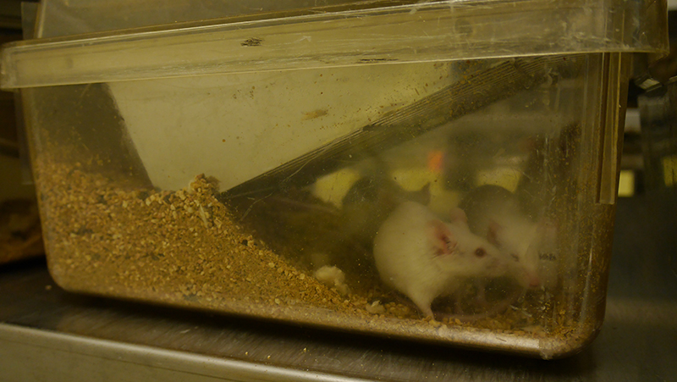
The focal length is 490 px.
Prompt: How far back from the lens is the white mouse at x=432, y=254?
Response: About 26.3 cm.

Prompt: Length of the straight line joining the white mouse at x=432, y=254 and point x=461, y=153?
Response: About 5.6 cm.

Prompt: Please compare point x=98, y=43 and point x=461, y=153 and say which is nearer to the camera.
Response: Point x=461, y=153.

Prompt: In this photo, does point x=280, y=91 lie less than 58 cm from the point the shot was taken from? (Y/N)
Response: Y.

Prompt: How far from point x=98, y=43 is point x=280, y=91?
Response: About 12.0 cm.

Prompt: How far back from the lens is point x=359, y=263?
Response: About 27.7 cm.

